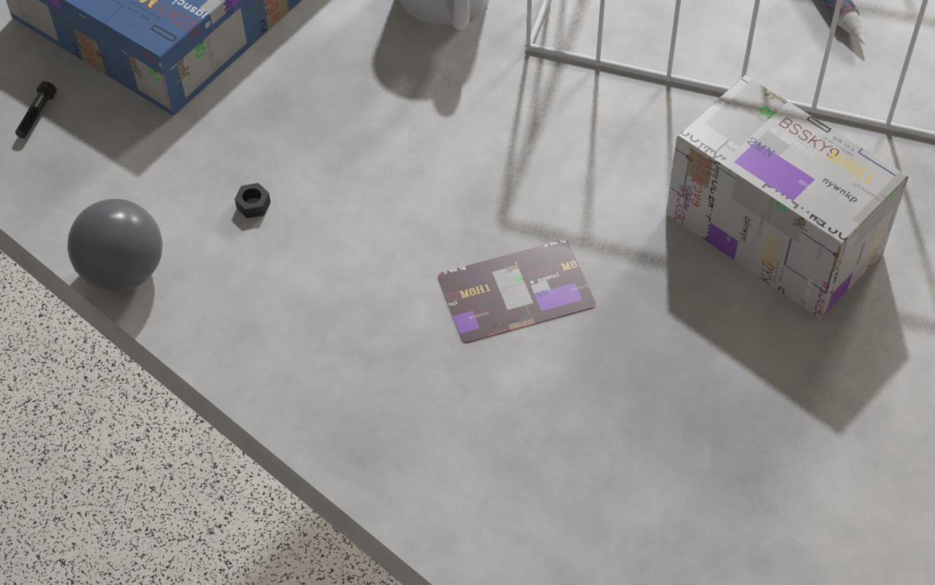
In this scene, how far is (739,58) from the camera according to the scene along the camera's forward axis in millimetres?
1118

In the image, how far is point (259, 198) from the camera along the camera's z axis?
1.05 meters

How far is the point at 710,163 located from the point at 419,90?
0.748 ft

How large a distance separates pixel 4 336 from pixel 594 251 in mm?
1275

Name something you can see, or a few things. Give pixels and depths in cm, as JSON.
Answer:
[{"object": "card", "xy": [516, 290], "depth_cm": 100.9}, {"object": "box", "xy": [783, 194], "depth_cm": 95.3}]

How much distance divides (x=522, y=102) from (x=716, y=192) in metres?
0.17

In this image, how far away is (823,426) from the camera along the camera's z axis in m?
0.95

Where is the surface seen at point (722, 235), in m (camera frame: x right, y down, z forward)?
(0.157, -0.035, 1.013)

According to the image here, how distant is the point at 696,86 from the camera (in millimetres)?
1101

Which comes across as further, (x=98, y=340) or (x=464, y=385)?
(x=98, y=340)

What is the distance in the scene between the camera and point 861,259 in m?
0.99

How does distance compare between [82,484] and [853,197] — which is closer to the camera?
[853,197]

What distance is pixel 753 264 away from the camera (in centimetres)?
100.8

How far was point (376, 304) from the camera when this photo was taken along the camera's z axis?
1006mm

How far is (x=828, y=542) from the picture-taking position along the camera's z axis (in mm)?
911

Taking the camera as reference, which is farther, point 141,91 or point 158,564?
point 158,564

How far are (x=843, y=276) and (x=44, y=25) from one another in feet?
1.84

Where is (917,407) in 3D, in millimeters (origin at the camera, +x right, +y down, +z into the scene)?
(263, 67, 959)
